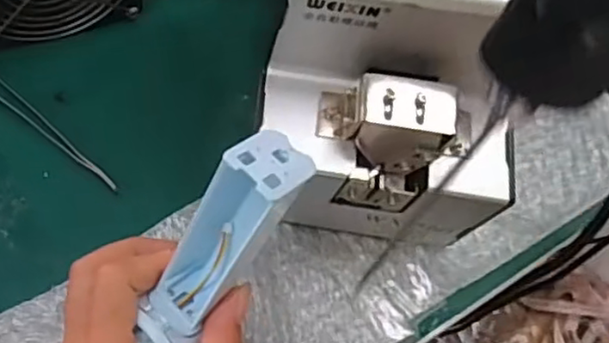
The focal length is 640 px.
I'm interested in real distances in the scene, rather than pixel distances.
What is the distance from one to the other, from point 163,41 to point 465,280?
23.6cm

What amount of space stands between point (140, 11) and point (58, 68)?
69 millimetres

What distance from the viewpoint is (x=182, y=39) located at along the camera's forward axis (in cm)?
42.2

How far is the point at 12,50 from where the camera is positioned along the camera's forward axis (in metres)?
0.40

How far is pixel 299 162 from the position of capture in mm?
247

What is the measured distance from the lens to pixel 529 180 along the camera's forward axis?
43.0 centimetres

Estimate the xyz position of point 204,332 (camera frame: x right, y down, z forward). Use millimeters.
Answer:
(-45, 72, 284)

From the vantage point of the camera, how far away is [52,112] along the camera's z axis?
15.12 inches

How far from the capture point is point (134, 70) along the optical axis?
1.344 feet

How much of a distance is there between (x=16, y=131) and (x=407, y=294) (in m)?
0.25

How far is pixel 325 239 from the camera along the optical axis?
39.0cm

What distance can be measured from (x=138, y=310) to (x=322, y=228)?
14.4 centimetres

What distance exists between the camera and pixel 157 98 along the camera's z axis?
1.332ft

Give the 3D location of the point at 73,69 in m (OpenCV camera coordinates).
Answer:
(-0.152, -0.069, 0.401)

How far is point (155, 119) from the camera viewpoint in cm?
40.0

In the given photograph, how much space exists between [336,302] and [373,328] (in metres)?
0.02

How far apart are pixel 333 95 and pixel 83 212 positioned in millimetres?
160

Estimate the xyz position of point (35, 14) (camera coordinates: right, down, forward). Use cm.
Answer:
(-16.8, -10.1, 37.7)
